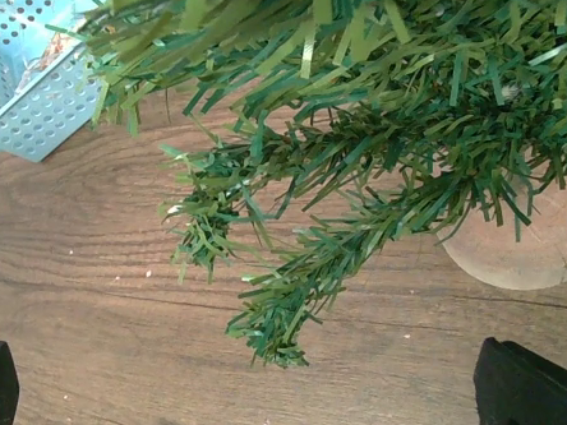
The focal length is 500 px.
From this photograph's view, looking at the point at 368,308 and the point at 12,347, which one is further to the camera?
the point at 12,347

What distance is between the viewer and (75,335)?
427 millimetres

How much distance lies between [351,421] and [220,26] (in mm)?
292

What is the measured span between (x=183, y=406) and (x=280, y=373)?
0.082 m

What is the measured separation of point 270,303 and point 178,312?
0.226 m

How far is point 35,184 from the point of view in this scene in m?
0.513

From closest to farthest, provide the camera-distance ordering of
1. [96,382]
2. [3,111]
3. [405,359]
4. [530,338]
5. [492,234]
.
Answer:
1. [492,234]
2. [530,338]
3. [405,359]
4. [96,382]
5. [3,111]

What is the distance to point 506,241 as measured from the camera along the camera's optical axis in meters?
0.268

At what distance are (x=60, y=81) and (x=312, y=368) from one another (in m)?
0.336

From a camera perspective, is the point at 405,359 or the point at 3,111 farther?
the point at 3,111

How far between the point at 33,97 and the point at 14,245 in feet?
0.524

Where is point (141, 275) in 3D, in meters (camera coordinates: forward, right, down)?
(0.418, -0.122, 0.053)

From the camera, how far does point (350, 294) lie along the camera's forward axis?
1.122ft

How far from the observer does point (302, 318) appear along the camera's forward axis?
0.620ft

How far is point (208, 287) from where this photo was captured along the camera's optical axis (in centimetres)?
38.7

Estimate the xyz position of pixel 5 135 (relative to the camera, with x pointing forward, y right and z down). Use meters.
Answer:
(0.462, -0.273, -0.075)

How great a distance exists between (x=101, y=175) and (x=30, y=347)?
0.571ft

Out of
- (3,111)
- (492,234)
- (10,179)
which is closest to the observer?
(492,234)

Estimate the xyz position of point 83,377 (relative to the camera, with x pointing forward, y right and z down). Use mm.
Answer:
(410, -168, 139)

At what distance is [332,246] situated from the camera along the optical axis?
0.183 metres

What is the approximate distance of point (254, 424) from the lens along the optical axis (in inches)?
13.42

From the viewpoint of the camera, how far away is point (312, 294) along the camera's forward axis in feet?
0.621

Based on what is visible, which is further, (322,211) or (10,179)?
(10,179)
